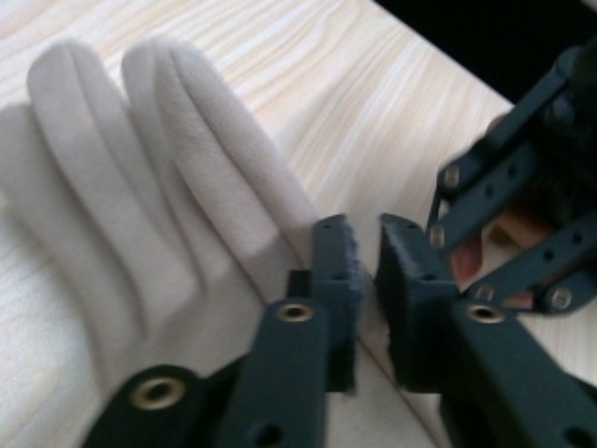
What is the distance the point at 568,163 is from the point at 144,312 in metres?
0.141

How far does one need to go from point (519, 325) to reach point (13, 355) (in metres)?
0.133

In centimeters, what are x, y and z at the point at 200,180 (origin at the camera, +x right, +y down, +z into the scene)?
(-2.9, -1.3, 12.3)

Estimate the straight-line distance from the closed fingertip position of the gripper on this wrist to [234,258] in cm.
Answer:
4.8

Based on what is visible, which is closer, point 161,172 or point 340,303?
point 340,303

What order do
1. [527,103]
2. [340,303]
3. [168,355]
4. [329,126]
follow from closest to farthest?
1. [340,303]
2. [168,355]
3. [527,103]
4. [329,126]

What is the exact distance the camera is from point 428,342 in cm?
7.6

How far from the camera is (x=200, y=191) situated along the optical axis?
125 mm

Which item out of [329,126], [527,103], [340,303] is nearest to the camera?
[340,303]

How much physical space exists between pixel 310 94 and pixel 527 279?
166 millimetres

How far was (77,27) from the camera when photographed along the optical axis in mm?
200

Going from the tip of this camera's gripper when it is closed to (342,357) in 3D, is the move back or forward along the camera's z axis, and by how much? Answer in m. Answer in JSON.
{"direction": "back", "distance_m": 0.037}

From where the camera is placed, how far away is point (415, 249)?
3.46 inches

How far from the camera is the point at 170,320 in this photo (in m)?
0.121

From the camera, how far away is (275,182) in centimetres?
11.9

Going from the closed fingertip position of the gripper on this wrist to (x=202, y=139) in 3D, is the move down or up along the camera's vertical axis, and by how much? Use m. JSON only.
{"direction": "up", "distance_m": 0.032}

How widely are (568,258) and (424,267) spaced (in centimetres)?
6.7

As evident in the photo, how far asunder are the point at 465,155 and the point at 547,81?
38 mm

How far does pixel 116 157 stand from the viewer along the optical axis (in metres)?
0.149

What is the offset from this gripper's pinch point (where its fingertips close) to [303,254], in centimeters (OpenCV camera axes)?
(-1.7, 0.2, 0.9)

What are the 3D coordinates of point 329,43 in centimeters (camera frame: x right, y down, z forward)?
(2.2, -12.5, 27.9)

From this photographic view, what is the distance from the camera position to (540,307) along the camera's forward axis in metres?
0.119

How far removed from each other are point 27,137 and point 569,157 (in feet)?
0.590

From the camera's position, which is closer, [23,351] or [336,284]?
[336,284]

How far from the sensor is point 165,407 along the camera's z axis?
5.5 centimetres

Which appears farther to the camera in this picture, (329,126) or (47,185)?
(329,126)

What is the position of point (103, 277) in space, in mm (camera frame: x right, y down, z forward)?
(-57, 16, 123)
